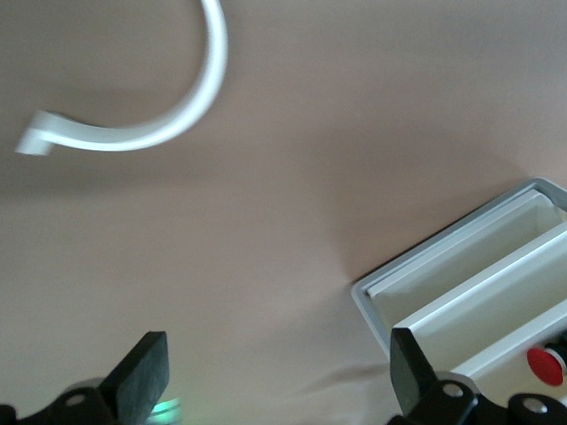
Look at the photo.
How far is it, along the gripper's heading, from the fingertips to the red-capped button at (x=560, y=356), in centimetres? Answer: 18.4 centimetres
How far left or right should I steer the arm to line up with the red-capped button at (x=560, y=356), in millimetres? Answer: 254 millimetres right
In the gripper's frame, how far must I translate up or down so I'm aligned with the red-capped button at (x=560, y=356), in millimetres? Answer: 108 millimetres down
